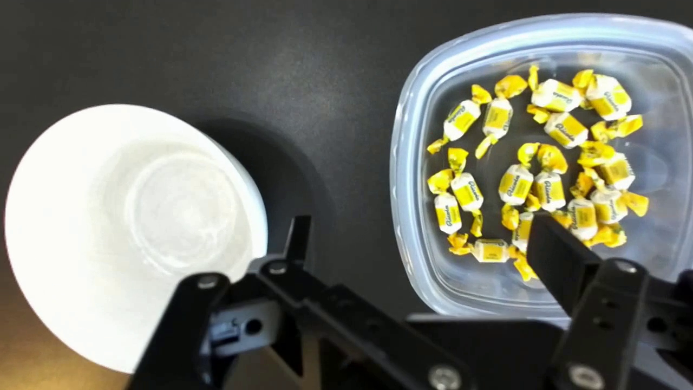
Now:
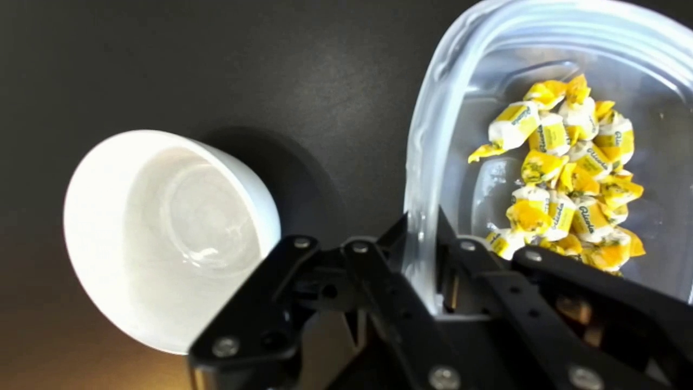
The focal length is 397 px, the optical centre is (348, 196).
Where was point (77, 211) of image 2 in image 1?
[26, 183]
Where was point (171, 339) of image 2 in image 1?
[116, 352]
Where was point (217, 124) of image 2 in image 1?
[213, 112]
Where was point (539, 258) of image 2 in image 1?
on the gripper
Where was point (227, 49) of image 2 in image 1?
[242, 33]
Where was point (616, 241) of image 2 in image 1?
hidden
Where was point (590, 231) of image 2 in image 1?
hidden
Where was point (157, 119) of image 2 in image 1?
[140, 93]
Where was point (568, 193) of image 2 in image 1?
hidden
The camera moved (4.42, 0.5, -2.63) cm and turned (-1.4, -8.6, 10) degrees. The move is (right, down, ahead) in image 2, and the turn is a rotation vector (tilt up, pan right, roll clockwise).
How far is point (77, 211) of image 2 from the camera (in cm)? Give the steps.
Same point in image 1: (26, 183)
Lens distortion: small
Without the rotation = (26, 183) rotated by (1.4, 8.6, -10) degrees = (116, 221)
Disparity in x = 116 - 77 = 39 px
Pixels from centre = 116 - 348 = -232 px
Depth = (focal length * move right - pixels from centre * move ahead) / disparity = (397 * 4.42 - (-232) * (-2.63)) / 39 = (1754.74 - 610.16) / 39 = 1144.58 / 39 = 29.3 cm
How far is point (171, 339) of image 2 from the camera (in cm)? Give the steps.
Same point in image 1: (116, 352)
Lens distortion: small
Without the rotation = (116, 352) rotated by (1.4, 8.6, -10) degrees = (218, 361)
Disparity in x = 218 - 171 = 47 px
Pixels from centre = 218 - 348 = -130 px
Depth = (focal length * move right - pixels from centre * move ahead) / disparity = (397 * 4.42 - (-130) * (-2.63)) / 47 = (1754.74 - 341.9) / 47 = 1412.84 / 47 = 30.1 cm
